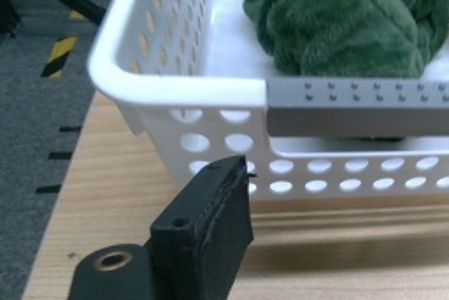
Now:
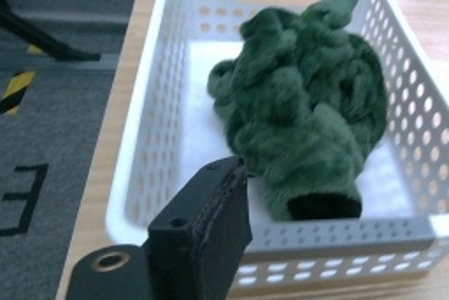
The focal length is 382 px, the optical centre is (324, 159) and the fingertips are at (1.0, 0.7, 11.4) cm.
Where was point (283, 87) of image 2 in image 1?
out of view
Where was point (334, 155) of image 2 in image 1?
[391, 37]
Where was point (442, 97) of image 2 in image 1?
out of view
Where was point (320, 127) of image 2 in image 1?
out of view
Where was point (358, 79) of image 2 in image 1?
out of view
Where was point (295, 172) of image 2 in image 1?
[343, 52]
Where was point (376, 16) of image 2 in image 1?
out of view
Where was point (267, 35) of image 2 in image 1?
out of view
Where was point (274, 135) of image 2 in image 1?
[316, 3]
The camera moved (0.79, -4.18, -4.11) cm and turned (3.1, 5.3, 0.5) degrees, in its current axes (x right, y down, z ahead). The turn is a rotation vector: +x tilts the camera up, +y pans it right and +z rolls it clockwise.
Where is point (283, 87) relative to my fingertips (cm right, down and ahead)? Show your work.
Same point in image 1: out of view, so can't triangulate
Depth: about 19.8 cm
Right of the camera = (x - centre x) * depth / focal length = (283 - 324) * 19.8 / 382 = -2.1 cm
Down from the camera = (y - centre y) * depth / focal length = (87 - 159) * 19.8 / 382 = -3.7 cm
From the fingertips = (right, down, depth) - fingertips = (-2.1, -3.7, 19.8) - (1.0, 0.7, 11.4) = (-3.1, -4.4, 8.4) cm
Between the fingers? no
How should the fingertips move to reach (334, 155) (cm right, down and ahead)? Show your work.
Same point in image 1: (391, 37)
Lens distortion: small
Corrected for the turn = (391, 37) rotated by (-3.1, -5.3, -0.5) degrees = (353, 60)
Parallax in y = 60 - 155 = -95 px
Pixels from centre = 60 - 159 = -99 px
Depth = (focal length * move down - pixels from centre * move ahead) / parallax = (382 * (-4.18) - (-99) * (-4.11)) / (-95) = (-1596.76 - 406.89) / (-95) = -2003.65 / (-95) = 21.1 cm
Right of the camera = (x - centre x) * depth / focal length = (334 - 324) * 21.1 / 382 = 0.6 cm
Down from the camera = (y - centre y) * depth / focal length = (155 - 159) * 21.1 / 382 = -0.2 cm
From the fingertips = (right, down, depth) - fingertips = (0.6, -0.2, 21.1) - (1.0, 0.7, 11.4) = (-0.4, -0.9, 9.7) cm
Between the fingers? no
